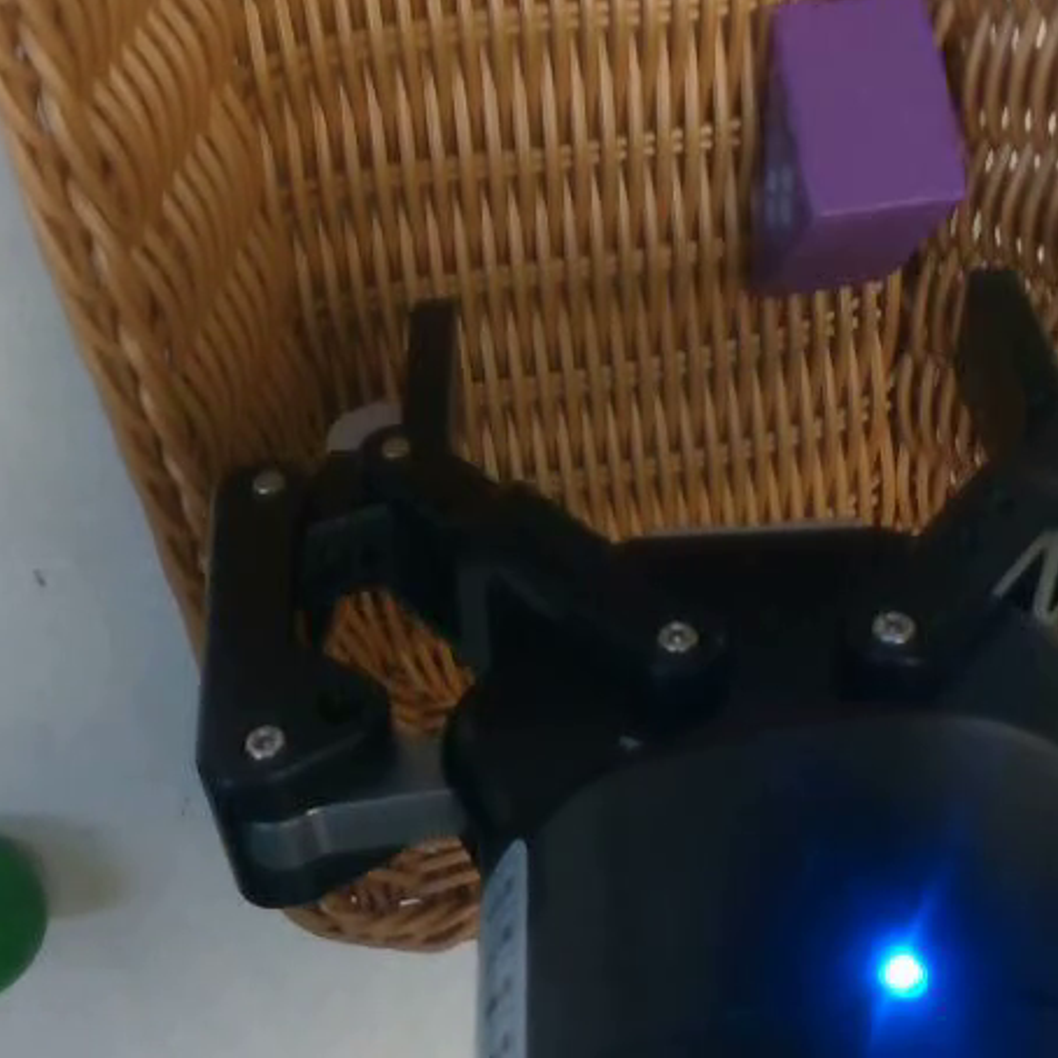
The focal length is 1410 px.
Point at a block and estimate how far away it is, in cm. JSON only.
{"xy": [863, 147], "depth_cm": 26.0}
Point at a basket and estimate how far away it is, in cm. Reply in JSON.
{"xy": [278, 143], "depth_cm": 27.0}
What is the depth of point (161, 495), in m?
0.252
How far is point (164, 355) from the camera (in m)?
0.241
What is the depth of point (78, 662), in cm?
36.0
